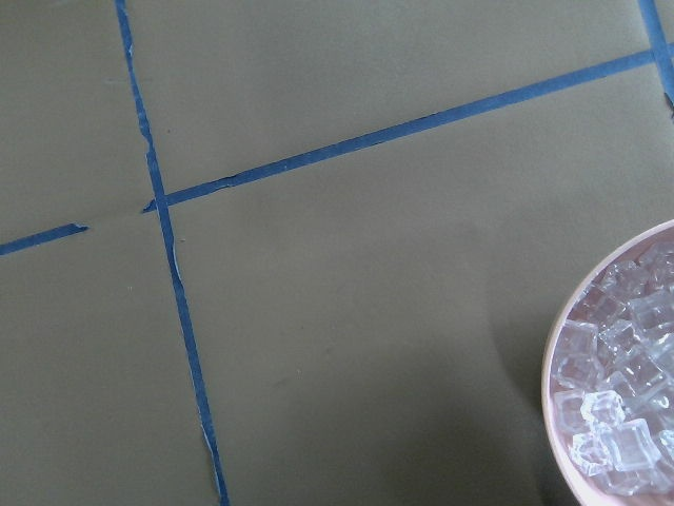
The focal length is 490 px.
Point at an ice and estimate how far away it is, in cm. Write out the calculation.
Location: (602, 406)
Opposite edges: (580, 407), (621, 407)
Size in pixels = 621 - 580 = 41 px
Physical size: about 2.4 cm
Depth = focal length * physical size / size in pixels = 490 * 2.4 / 41 = 28.7 cm
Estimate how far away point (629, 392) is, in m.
0.297
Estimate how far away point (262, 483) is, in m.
0.397
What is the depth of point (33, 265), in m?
0.444
